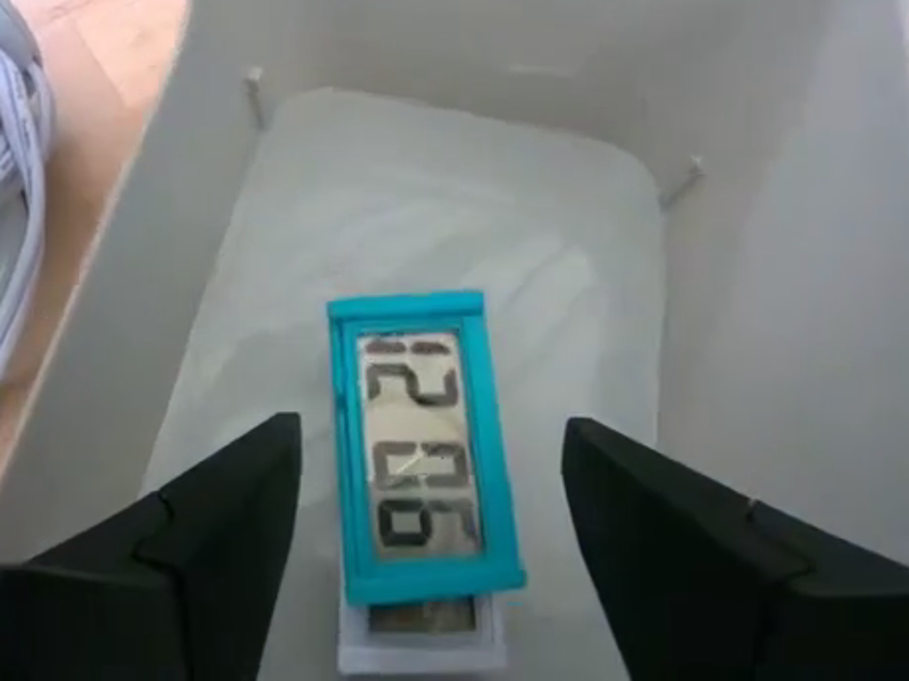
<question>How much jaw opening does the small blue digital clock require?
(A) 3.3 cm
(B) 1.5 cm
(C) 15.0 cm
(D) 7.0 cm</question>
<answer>(A)</answer>
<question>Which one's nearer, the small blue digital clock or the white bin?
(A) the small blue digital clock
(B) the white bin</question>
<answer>(A)</answer>
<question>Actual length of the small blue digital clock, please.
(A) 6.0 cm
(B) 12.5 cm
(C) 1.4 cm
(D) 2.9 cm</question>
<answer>(A)</answer>
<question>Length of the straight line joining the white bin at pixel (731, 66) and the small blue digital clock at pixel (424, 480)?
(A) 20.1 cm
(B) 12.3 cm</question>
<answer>(B)</answer>
